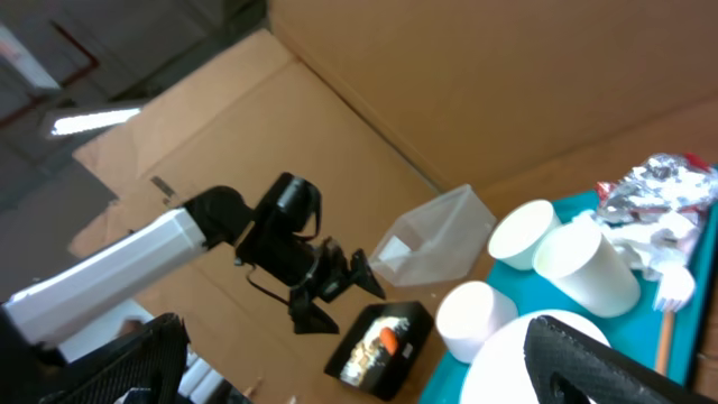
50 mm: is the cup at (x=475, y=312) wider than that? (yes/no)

Yes.

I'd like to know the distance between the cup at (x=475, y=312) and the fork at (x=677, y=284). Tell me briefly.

Close to 219 mm.

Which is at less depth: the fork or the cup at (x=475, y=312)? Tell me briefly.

That would be the fork.

